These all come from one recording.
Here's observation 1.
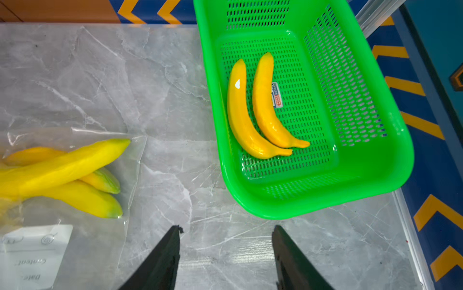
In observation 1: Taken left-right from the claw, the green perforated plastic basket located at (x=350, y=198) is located 149mm to the right.
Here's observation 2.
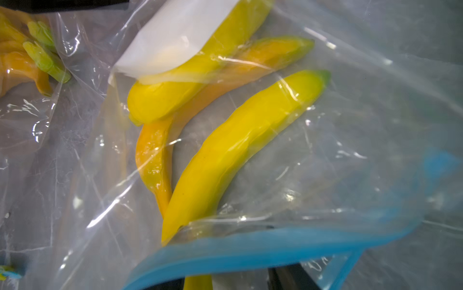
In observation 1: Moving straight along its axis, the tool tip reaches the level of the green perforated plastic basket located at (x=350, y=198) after 86mm.
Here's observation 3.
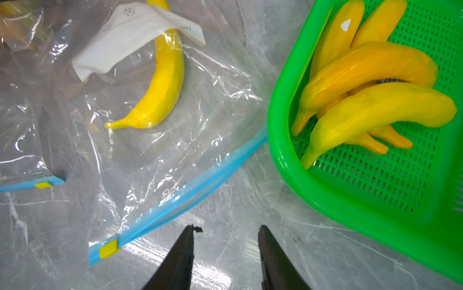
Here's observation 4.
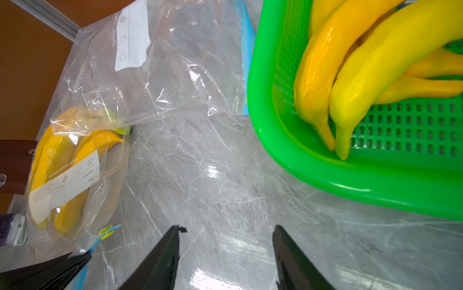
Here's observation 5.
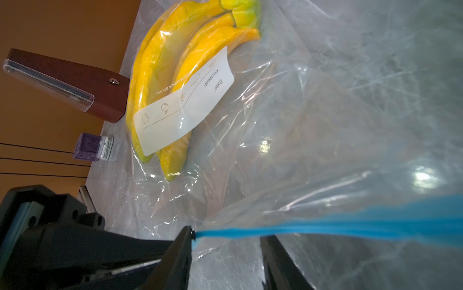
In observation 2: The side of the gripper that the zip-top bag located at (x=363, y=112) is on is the right.
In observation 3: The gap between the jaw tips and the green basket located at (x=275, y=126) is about 74mm.
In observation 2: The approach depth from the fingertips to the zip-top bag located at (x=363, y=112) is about 69mm.
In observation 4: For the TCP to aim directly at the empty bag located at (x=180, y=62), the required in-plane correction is 88mm to the left and 75mm up.
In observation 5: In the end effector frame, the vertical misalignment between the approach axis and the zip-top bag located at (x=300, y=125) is 40mm up.
